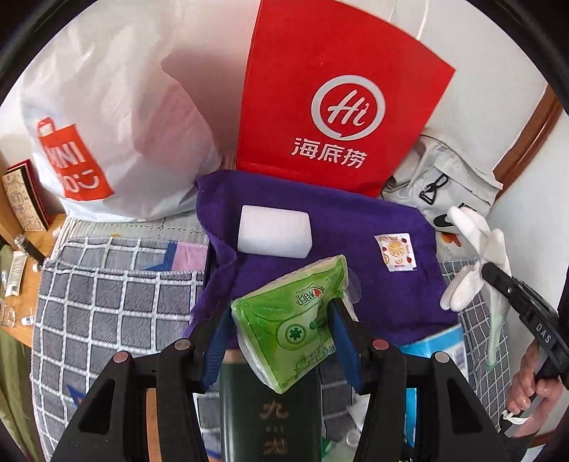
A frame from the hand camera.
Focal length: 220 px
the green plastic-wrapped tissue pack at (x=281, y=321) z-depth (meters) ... 0.105
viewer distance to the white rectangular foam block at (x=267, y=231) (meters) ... 0.238
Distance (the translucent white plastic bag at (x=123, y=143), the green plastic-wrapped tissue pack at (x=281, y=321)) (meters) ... 0.167
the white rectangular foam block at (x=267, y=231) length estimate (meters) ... 0.081
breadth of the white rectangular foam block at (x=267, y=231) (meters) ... 0.055
